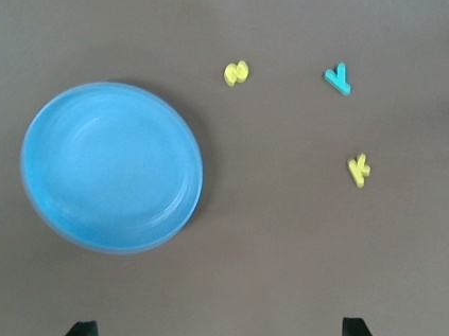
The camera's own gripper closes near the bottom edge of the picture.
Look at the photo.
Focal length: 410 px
gripper line-up move for the blue plate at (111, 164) = left: 6 inches, up: 2 inches
the blue plate depth along approach from the fingertips = 12 inches
